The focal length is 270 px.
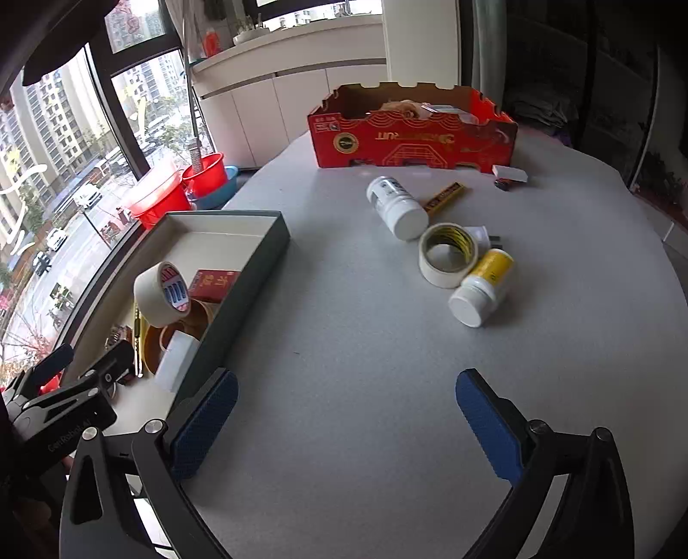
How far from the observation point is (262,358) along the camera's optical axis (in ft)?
0.659

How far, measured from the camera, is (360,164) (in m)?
0.362

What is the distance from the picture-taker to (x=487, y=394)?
8.4cm

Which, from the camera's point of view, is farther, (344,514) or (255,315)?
(255,315)

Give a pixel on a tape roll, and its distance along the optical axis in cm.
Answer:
(448, 254), 24.0 cm

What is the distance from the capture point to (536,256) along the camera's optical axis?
8.82 inches

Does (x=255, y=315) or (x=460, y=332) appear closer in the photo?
(x=460, y=332)

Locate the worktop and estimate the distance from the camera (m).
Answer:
(366, 344), 0.198 m

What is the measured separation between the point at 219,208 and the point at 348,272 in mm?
1442

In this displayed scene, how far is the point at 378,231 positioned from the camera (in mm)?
269

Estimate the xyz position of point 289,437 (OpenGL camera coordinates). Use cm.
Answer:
(-4.0, -10.0, -16.3)

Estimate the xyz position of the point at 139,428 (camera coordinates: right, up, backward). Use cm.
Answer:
(-18.9, -12.2, -16.3)

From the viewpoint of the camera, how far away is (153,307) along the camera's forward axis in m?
0.172

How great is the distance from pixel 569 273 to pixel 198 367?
0.354 m

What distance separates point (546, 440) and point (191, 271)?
0.329 m

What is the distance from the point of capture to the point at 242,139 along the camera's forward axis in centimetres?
128.4

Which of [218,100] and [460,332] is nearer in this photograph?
[460,332]

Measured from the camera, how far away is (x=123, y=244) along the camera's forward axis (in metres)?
1.053

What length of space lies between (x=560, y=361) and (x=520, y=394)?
0.052 meters
